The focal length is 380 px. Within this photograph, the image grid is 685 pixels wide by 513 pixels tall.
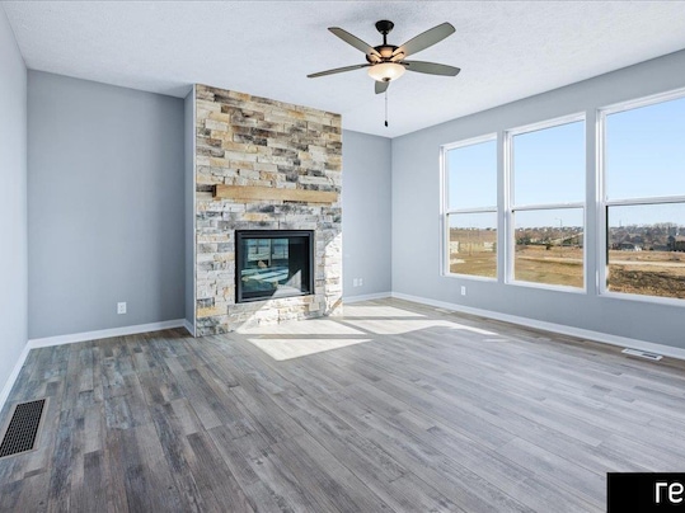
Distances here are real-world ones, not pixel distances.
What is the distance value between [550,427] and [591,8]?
120 inches

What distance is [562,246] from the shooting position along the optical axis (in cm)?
454

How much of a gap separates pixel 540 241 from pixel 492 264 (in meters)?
0.75

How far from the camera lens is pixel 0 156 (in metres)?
2.89

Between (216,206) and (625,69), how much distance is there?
4671 millimetres

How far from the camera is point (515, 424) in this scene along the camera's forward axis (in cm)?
236

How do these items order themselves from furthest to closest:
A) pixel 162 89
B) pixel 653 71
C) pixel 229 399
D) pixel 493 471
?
pixel 162 89 > pixel 653 71 > pixel 229 399 > pixel 493 471

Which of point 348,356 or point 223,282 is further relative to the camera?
point 223,282

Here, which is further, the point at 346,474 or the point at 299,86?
the point at 299,86

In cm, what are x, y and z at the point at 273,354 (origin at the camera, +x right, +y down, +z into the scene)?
(-67, 97, 381)

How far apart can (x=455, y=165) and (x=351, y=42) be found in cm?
357

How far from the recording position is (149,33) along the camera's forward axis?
3.33 meters

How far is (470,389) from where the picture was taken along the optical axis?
2.90 m

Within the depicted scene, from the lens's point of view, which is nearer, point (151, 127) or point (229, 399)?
point (229, 399)

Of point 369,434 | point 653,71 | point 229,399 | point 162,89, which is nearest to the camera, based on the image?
point 369,434

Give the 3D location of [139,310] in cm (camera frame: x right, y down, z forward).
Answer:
(-245, 65, 471)

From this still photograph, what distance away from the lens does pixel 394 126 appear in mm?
6164

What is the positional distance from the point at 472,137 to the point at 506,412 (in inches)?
163

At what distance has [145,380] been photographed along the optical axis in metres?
3.20

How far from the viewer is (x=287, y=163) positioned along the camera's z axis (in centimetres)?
510

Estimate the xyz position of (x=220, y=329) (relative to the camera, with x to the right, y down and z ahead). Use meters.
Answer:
(-1.44, 0.87, 4.61)

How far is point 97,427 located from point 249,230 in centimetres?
281

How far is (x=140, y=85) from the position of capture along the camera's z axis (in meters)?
4.50
